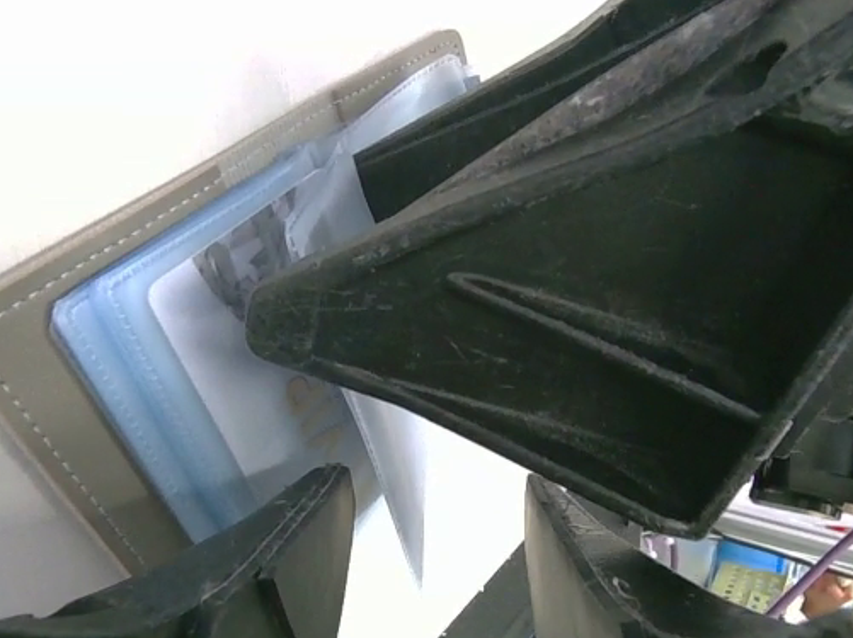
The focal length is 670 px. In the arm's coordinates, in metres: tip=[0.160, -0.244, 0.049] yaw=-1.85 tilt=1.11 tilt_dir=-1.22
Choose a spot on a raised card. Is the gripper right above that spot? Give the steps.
Raised card: at (394, 487)
Going straight down, the gripper lands at: (382, 465)
Gap right in the image ≈ 0.004 m
Gap up in the image ≈ -0.007 m
Image right, in the arm's axes = (cos(yaw), sin(yaw)) = (cos(-1.85), sin(-1.85)) = (-0.276, -0.961)
Image up, in the arm's axes = (-sin(yaw), cos(yaw)) = (0.961, -0.276)
Move = gap right * image right + gap up * image up = 0.004 * (-0.276, -0.961) + (-0.007) * (0.961, -0.276) = (-0.008, -0.002) m
Goal = tip + move = (0.160, -0.244) + (-0.008, -0.002) = (0.152, -0.246) m
Distance to move = sqrt((-0.008)^2 + (-0.002)^2) = 0.008 m
Lined up (within 0.02 m)? 0.008 < 0.02, so yes
